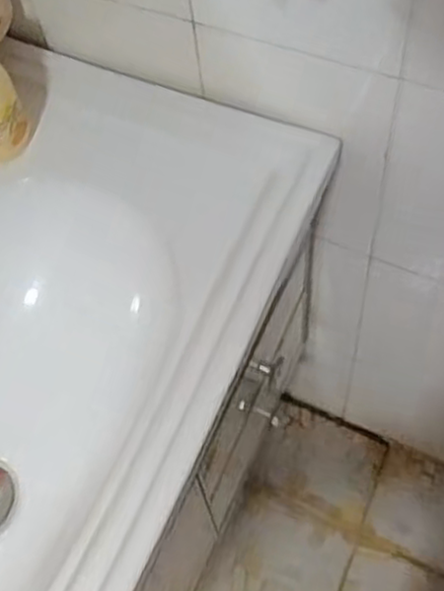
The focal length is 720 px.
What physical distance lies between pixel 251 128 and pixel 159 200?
0.380ft

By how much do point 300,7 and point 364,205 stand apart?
274mm

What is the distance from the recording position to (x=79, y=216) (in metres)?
0.711

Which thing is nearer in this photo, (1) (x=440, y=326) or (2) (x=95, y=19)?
(2) (x=95, y=19)

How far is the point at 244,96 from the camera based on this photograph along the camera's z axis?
708 mm

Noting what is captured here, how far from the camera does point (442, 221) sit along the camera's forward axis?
0.748m

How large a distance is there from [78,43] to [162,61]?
10.7 cm

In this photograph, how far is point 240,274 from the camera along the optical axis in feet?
2.232

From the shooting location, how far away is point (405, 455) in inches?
51.98

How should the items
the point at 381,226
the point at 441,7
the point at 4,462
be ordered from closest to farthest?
the point at 441,7, the point at 4,462, the point at 381,226

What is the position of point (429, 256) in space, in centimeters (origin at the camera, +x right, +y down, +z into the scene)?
(23.0, -4.6, 80.5)

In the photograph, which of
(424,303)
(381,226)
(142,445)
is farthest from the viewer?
(424,303)

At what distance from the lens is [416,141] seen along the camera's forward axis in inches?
26.13

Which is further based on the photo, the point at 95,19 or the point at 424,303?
the point at 424,303

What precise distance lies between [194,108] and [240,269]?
17.8cm

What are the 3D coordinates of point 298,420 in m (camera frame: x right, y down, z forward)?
(0.137, 0.215, 1.361)

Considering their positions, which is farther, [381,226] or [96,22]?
[381,226]

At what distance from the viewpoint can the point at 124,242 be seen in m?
0.713

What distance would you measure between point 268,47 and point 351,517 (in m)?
0.889

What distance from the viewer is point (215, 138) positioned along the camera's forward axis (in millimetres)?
702

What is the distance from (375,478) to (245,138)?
799mm

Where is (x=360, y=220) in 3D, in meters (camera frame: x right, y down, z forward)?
(0.156, -0.086, 0.812)

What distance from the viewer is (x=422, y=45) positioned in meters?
0.556
